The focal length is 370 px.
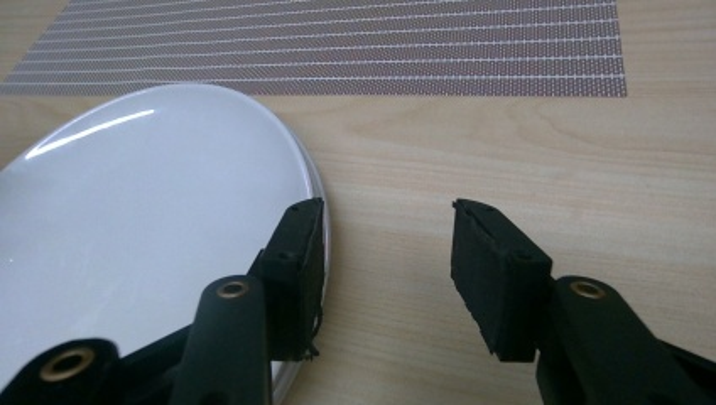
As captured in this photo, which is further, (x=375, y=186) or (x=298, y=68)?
(x=298, y=68)

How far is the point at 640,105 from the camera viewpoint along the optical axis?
161 mm

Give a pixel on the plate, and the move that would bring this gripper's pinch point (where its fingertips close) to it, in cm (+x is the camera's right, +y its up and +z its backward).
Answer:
(154,210), offset (-11.3, 0.2, -7.5)

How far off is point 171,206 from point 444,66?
0.161 metres

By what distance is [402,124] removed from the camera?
0.615 feet

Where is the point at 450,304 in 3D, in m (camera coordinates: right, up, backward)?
(0.036, -0.040, -0.143)

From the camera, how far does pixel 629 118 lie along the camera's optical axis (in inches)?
6.28

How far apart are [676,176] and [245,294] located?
0.167 meters

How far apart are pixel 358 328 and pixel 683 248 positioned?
0.123 m

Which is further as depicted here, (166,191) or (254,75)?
(254,75)

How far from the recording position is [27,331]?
176 mm

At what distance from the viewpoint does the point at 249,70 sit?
237 millimetres

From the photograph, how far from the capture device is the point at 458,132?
0.582 ft

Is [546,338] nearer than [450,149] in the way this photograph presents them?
Yes

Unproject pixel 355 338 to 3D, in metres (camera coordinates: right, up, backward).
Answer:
(-0.001, -0.054, -0.145)

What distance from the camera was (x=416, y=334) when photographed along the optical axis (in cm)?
14.0

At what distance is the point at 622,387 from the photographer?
0.156 ft

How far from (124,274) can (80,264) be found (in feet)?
0.096
